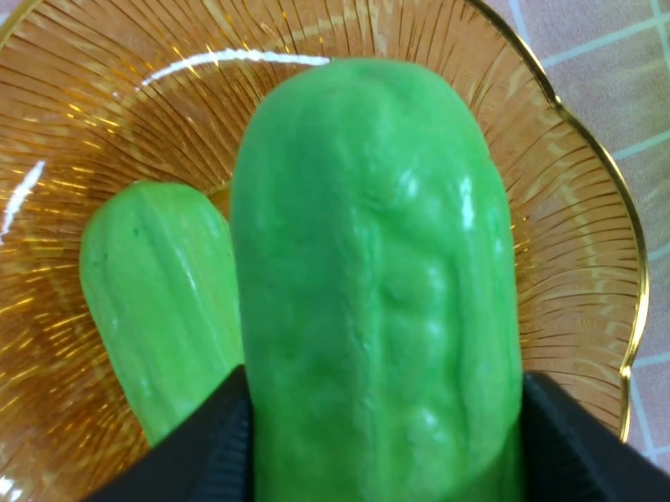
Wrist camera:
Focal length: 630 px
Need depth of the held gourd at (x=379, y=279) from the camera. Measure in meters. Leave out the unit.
0.089
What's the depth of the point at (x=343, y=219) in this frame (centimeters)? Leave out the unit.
8.9
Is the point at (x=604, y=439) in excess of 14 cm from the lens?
no
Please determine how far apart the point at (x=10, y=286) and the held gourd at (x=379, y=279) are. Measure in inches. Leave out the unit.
7.1
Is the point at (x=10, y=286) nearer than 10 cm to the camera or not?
no
